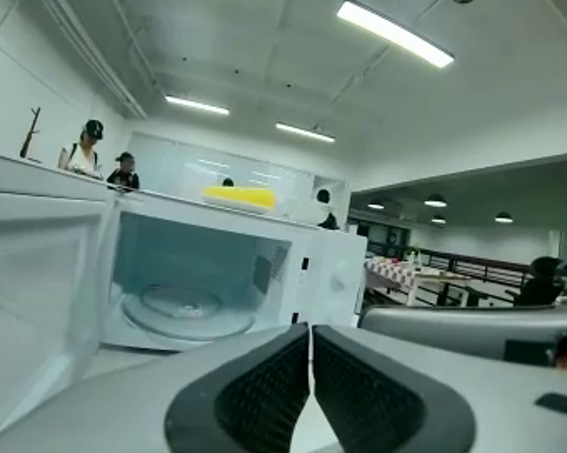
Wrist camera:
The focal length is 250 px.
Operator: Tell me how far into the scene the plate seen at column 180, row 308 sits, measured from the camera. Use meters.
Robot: Somewhere near 0.481 m.
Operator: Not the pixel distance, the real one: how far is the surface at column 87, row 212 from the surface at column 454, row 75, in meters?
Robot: About 3.758 m.
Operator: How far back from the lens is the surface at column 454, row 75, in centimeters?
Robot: Maybe 243.0 cm.
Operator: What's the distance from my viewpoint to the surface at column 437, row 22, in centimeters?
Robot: Around 179.8 cm.
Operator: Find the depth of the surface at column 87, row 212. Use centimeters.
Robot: The camera is 23.7 cm from the surface at column 87, row 212.
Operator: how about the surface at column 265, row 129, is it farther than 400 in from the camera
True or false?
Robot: false
